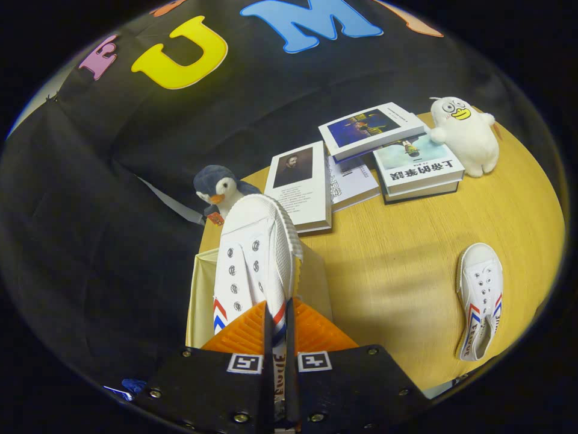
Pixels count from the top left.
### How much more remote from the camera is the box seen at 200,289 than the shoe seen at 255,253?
About 6.1 in

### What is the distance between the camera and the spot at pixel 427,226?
About 12.2 in

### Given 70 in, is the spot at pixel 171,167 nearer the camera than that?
Yes

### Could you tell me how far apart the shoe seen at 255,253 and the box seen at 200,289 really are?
About 9.1 in

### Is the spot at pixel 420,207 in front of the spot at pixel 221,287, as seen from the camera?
No

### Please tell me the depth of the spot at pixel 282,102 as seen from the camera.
About 22.0 in

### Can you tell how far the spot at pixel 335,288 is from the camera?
About 13.8 in

